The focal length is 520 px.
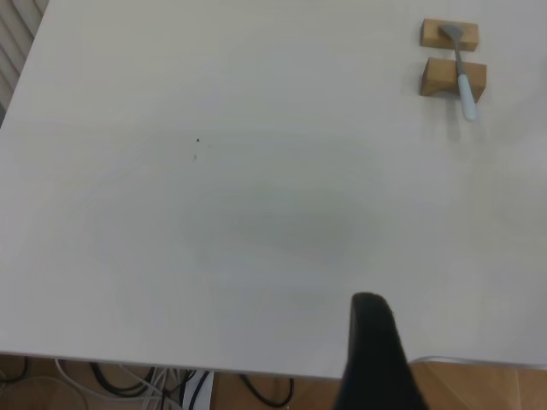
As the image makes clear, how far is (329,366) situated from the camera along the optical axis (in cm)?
46.4

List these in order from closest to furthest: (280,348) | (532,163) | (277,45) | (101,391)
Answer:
(280,348) < (532,163) < (277,45) < (101,391)

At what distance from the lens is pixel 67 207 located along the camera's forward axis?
0.545m

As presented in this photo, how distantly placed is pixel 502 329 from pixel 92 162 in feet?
1.451

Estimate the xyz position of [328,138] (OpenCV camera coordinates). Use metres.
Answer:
(0.054, -0.080, 0.576)

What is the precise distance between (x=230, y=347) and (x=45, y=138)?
12.43 inches

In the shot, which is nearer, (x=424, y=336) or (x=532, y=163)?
(x=424, y=336)

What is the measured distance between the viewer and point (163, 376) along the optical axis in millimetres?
1571

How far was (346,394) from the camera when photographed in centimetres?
8.5

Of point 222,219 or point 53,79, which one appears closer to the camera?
point 222,219

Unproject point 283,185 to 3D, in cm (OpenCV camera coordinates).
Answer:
(0.4, -2.7, 55.0)

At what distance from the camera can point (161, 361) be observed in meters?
0.468

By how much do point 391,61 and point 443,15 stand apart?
3.96 inches

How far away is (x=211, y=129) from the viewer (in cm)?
58.6

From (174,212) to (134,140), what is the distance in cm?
10.4

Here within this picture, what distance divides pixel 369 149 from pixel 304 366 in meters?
0.242

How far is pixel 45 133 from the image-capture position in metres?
0.589

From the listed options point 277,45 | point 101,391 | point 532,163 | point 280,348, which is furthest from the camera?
point 101,391

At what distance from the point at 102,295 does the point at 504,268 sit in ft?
1.257

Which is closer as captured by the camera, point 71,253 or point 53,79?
point 71,253

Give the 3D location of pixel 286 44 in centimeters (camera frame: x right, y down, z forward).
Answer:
(0.9, -20.4, 64.1)

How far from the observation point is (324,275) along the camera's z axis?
503mm

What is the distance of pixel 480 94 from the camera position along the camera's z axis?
0.581 meters
